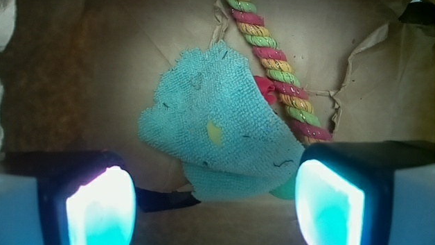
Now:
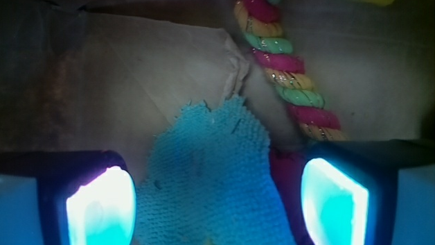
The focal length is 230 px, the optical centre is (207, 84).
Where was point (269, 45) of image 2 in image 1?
[243, 5]
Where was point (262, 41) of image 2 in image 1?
[239, 3]
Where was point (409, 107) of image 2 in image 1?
[330, 50]
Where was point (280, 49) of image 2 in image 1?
[250, 8]
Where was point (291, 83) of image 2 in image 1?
[257, 31]
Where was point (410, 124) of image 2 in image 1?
[331, 61]
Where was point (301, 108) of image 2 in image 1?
[263, 48]
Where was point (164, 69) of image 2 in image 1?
[168, 26]
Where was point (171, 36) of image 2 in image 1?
[174, 2]
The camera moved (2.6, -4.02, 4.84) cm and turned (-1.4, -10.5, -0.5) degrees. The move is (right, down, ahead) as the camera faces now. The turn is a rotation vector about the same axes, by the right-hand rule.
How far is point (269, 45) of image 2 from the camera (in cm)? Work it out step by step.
In image 1: (243, 5)
Lens distortion: small
With the camera's turn undone = (243, 5) rotated by (1.4, 10.5, 0.5) degrees = (289, -5)
Parallax in y = -5 − 45 = -50 px
Pixels from centre = -5 − 84 = -89 px
Depth = (focal length × move down − pixels from centre × move ahead) / parallax = (230 × (-4.02) − (-89) × 4.84) / (-50) = (-924.6 − (-430.76)) / (-50) = -493.84 / (-50) = 9.9 cm
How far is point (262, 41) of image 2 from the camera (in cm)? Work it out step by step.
In image 1: (239, 3)
Lens distortion: small
With the camera's turn undone = (239, 3) rotated by (1.4, 10.5, 0.5) degrees = (285, -7)
Parallax in y = -7 − 41 = -48 px
Pixels from centre = -7 − 84 = -91 px
Depth = (focal length × move down − pixels from centre × move ahead) / parallax = (230 × (-4.02) − (-91) × 4.84) / (-48) = (-924.6 − (-440.44)) / (-48) = -484.16 / (-48) = 10.1 cm
